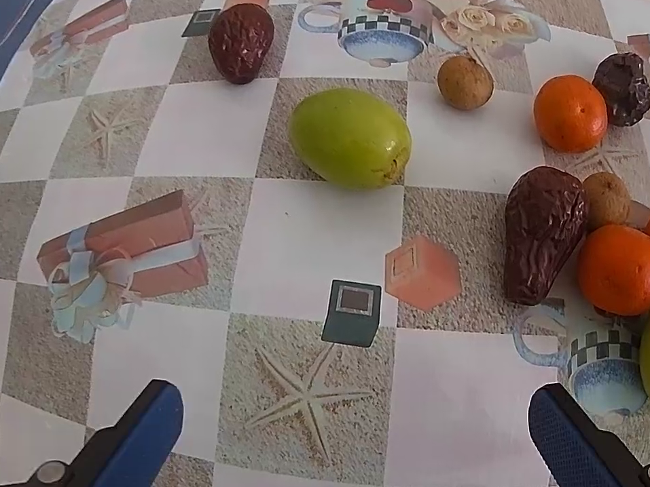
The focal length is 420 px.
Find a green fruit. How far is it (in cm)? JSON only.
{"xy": [346, 133], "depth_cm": 15.0}
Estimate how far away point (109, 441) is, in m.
0.075
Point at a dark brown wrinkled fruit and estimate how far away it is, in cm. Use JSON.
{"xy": [241, 32], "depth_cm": 18.2}
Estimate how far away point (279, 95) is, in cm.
19.8
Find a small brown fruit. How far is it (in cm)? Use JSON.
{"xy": [464, 82], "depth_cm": 17.1}
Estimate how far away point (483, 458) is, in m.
0.142
